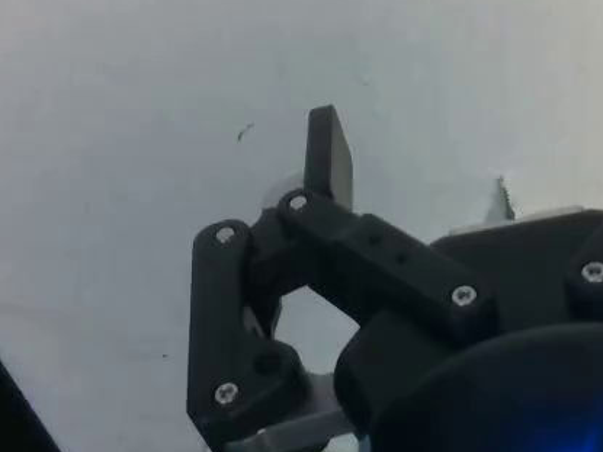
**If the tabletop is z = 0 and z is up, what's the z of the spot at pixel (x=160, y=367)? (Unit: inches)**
0.0 in

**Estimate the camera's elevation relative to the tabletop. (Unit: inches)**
16.8 in

